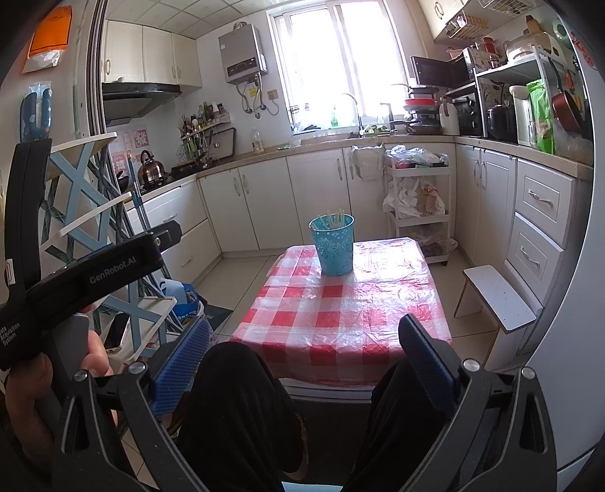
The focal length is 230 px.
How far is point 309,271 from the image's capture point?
75.1 centimetres

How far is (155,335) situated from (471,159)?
158.3 centimetres

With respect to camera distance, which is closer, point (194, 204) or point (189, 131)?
point (194, 204)

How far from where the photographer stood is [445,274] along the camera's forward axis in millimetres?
1206

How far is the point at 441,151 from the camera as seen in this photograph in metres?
1.165

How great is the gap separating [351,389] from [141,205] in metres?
1.173

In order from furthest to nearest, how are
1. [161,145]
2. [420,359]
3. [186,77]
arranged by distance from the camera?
1. [161,145]
2. [186,77]
3. [420,359]

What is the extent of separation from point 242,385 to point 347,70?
2.213 m

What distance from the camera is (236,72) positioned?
1475 mm

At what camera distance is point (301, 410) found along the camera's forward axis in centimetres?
70.7

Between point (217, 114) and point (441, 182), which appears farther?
point (217, 114)

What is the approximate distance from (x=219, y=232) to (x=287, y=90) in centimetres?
138.6

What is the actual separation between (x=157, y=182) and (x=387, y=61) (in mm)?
2170

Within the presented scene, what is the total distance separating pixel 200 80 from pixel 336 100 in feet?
4.498

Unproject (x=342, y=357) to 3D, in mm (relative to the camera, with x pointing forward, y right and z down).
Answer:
(441, 78, 213)

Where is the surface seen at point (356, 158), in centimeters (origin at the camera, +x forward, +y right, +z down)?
(123.7, 30.0, -54.3)

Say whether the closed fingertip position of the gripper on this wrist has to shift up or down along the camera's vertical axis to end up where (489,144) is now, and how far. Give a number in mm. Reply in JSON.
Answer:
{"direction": "up", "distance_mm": 534}

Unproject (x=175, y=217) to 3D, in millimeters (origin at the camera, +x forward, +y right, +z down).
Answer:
(1414, -885, -248)

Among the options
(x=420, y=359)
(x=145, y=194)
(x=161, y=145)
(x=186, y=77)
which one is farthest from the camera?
(x=161, y=145)

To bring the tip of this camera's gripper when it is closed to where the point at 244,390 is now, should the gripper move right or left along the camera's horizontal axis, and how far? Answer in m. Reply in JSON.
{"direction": "left", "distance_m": 0.099}

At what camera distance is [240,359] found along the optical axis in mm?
367

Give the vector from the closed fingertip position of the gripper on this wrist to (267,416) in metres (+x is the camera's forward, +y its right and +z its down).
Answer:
(0.212, -0.067, 0.256)

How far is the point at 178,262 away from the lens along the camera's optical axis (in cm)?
143.2

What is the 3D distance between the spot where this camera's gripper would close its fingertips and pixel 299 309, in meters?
0.476

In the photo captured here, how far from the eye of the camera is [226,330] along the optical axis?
1172 mm

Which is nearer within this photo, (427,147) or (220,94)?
(427,147)

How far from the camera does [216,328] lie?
1.193m
